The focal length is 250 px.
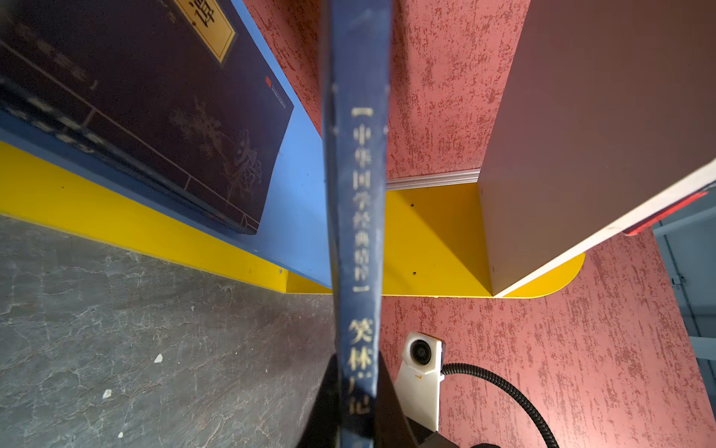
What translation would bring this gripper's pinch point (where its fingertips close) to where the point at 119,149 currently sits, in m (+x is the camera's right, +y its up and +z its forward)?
(-0.109, 0.083, 0.023)

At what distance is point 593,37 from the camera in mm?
144

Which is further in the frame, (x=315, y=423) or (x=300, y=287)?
(x=300, y=287)

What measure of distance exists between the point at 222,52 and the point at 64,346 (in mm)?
260

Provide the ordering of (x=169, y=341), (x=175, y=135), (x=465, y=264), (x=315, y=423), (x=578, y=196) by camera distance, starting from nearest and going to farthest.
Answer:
(x=315, y=423)
(x=175, y=135)
(x=578, y=196)
(x=169, y=341)
(x=465, y=264)

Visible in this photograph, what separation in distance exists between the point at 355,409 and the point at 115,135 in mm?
146

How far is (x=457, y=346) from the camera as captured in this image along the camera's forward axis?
0.786m

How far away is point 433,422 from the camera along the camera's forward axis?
0.237m

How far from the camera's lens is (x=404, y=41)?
466 mm

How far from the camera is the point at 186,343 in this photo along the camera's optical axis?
0.315 metres

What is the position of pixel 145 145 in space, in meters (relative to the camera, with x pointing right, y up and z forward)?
(-0.106, 0.037, 0.127)

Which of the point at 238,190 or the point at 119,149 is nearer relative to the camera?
the point at 119,149

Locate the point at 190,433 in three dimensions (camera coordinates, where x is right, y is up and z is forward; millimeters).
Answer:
(-205, -245, 313)

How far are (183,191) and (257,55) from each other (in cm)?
12.7

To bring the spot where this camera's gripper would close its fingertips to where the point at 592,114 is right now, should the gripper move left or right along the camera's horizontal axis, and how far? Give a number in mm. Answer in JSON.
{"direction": "right", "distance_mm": 141}

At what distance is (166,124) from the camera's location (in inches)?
5.39

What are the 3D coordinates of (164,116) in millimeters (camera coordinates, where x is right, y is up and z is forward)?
(-102, 53, 135)

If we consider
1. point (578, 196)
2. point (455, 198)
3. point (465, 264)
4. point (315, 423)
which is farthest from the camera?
point (455, 198)

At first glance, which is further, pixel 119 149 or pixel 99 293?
pixel 99 293

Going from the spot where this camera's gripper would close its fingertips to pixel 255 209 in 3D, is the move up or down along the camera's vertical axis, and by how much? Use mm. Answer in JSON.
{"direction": "up", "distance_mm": 61}

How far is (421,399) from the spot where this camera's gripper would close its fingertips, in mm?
199

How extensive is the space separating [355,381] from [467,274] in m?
0.418

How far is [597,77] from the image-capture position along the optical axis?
14.2 cm

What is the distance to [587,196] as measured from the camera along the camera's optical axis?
15.8cm

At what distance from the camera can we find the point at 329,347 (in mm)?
748

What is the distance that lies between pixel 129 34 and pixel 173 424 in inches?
14.45

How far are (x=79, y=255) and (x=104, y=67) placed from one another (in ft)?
0.648
